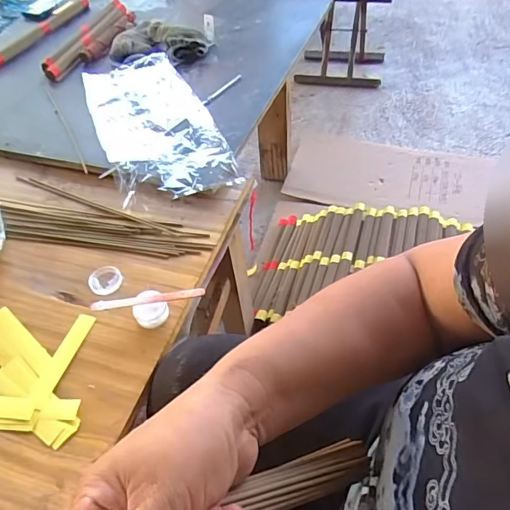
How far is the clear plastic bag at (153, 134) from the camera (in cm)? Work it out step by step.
Endpoints: (132, 57), (190, 195)
Physical size ≈ 24.5 cm
Apparent size = √((190 − 132)² + (195 − 57)²) = 150 px
Focal length ≈ 450 px
Distance from the camera = focal length × physical size ÷ apparent size = 450 × 24.5 ÷ 150 = 73.5 cm
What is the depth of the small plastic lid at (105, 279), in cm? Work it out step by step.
Endpoints: (87, 281), (122, 281)
Physical size ≈ 4.2 cm
Apparent size = 122 − 87 = 35 px
Distance from the camera = focal length × physical size ÷ apparent size = 450 × 4.2 ÷ 35 = 54.0 cm
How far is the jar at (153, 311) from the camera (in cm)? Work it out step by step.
Endpoints: (150, 290), (150, 329)
Physical size ≈ 4.3 cm
Apparent size = 329 − 290 = 39 px
Distance from the camera = focal length × physical size ÷ apparent size = 450 × 4.3 ÷ 39 = 49.6 cm
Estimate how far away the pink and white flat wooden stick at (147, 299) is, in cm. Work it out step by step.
Endpoints: (89, 306), (205, 291)
Physical size ≈ 12.7 cm
Apparent size = √((205 − 89)² + (306 − 291)²) = 117 px
Distance from the camera = focal length × physical size ÷ apparent size = 450 × 12.7 ÷ 117 = 48.8 cm
